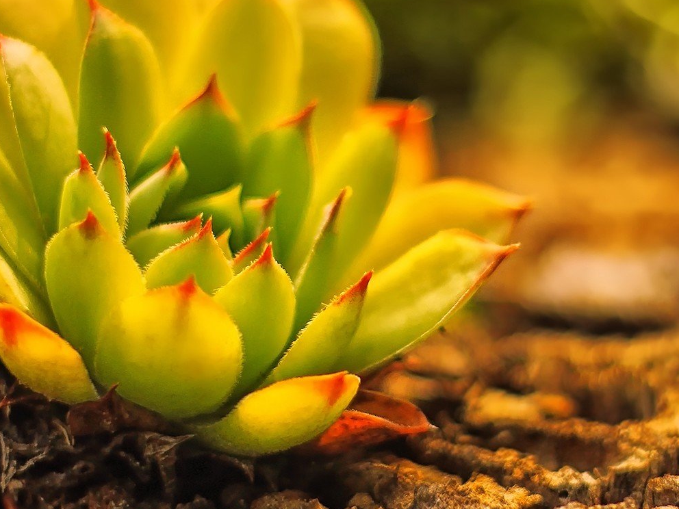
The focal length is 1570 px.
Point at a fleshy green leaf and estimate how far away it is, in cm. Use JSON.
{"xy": [40, 119], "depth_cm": 13.7}
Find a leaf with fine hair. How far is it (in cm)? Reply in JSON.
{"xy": [419, 295], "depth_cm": 14.0}
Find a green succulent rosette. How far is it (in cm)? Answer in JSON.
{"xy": [176, 175], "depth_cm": 13.8}
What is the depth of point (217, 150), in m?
0.14
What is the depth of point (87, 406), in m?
0.13
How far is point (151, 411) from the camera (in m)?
0.13
